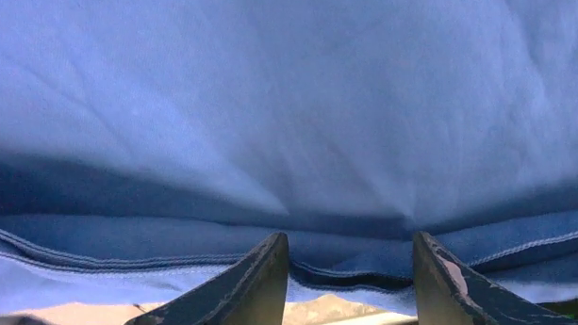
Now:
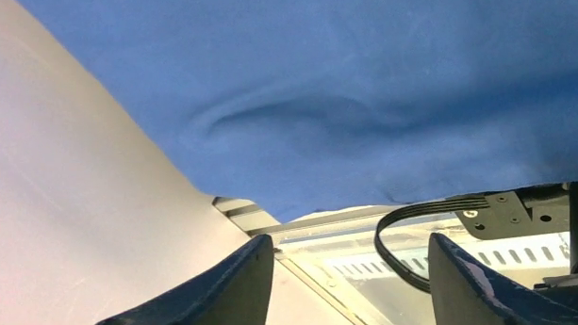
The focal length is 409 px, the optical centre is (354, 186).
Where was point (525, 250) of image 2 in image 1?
out of view
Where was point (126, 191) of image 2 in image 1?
out of view
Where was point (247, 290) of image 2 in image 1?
on the gripper
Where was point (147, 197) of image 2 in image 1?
out of view
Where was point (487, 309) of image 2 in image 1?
on the gripper
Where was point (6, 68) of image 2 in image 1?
out of view
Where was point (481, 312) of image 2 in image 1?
on the gripper
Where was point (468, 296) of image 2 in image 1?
on the gripper
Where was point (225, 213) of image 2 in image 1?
out of view
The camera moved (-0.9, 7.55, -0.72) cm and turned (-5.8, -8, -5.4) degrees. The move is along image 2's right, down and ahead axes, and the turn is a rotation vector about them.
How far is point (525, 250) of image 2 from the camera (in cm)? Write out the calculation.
In image 1: out of view, so can't triangulate
Estimated depth ≈ 27.8 cm
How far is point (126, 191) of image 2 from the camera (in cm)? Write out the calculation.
In image 1: out of view, so can't triangulate
Estimated depth ≈ 32.2 cm
